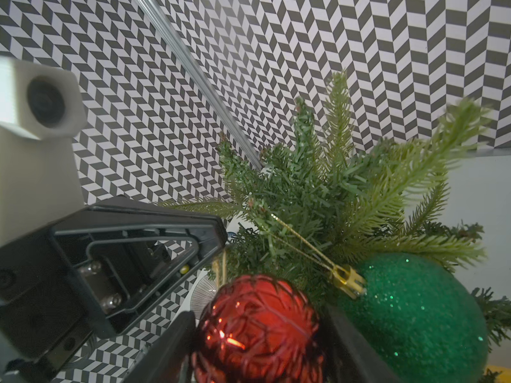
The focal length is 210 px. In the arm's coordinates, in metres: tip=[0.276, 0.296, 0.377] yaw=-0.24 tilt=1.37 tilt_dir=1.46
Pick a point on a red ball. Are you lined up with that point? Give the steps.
Red ball: at (258, 331)
Going straight down, the gripper lands at: (250, 320)
Gap right in the image ≈ 0.015 m
Gap up in the image ≈ -0.014 m
Image right, in the arm's axes = (cos(yaw), sin(yaw)) = (cos(-0.24), sin(-0.24)) = (0.971, -0.238)
Image up, in the arm's axes = (-sin(yaw), cos(yaw)) = (0.238, 0.971)
Move = gap right × image right + gap up × image up = 0.015 × (0.971, -0.238) + (-0.014) × (0.238, 0.971) = (0.011, -0.017) m
Goal = tip + move = (0.276, 0.296) + (0.011, -0.017) = (0.287, 0.279) m
Length of the move = √(0.011² + (-0.017)²) = 0.02025 m
Lined up (within 0.02 m)? 0.02025 ≥ 0.02, so no
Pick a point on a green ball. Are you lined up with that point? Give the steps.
Green ball: at (414, 318)
Going straight down, the gripper lands at: (250, 320)
Gap right in the image ≈ 0.062 m
Gap up in the image ≈ 0.000 m
Image right, in the arm's axes = (cos(yaw), sin(yaw)) = (cos(-0.24), sin(-0.24)) = (0.971, -0.238)
Image up, in the arm's axes = (-sin(yaw), cos(yaw)) = (0.238, 0.971)
Move = gap right × image right + gap up × image up = 0.062 × (0.971, -0.238) + 0.000 × (0.238, 0.971) = (0.060, -0.015) m
Goal = tip + move = (0.276, 0.296) + (0.060, -0.015) = (0.336, 0.281) m
Length of the move = √(0.060² + (-0.015)²) = 0.062 m
Lined up (within 0.02 m)? 0.062 ≥ 0.02, so no
